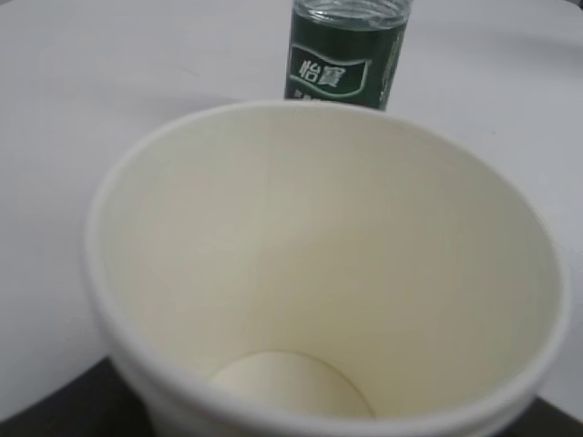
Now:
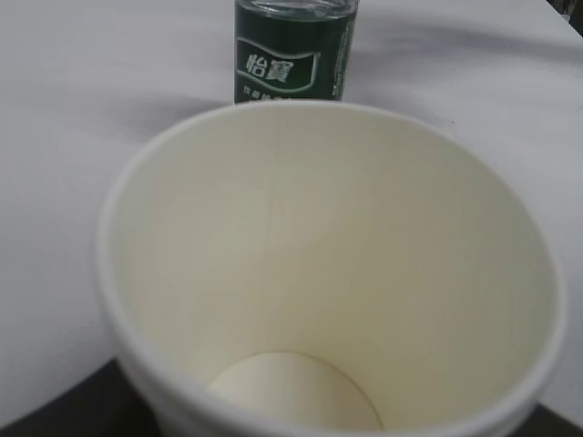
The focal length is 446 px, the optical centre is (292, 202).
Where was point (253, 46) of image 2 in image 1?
[308, 53]
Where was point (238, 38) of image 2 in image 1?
[293, 45]
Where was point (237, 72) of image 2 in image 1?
[289, 77]
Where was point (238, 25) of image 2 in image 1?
[293, 32]
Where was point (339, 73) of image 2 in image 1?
[387, 80]
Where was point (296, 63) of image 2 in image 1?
[348, 69]
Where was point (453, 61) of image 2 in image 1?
[493, 72]
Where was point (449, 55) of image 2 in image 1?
[489, 65]
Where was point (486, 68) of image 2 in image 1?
[527, 80]
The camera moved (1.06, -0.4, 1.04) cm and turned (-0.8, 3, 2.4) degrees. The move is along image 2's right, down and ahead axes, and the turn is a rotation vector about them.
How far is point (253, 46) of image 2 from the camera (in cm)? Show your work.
In image 1: (308, 53)
Lens distortion: small
Corrected for the turn = (308, 53) rotated by (0.8, -3, -2.4) degrees = (278, 46)
Shift in x = 278 - 253 = 25 px
Pixels from centre = 278 - 292 = -14 px
Depth = (focal length × move right - pixels from centre × move ahead) / shift = (446 × 1.06 - (-14) × 1.04) / 25 = (472.76 - (-14.56)) / 25 = 487.32 / 25 = 19.5 cm
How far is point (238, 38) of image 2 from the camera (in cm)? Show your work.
In image 1: (293, 45)
Lens distortion: small
Corrected for the turn = (293, 45) rotated by (0.8, -3, -2.4) degrees = (263, 38)
Shift in x = 263 - 238 = 25 px
Pixels from centre = 263 - 292 = -29 px
Depth = (focal length × move right - pixels from centre × move ahead) / shift = (446 × 1.06 - (-29) × 1.04) / 25 = (472.76 - (-30.16)) / 25 = 502.92 / 25 = 20.1 cm
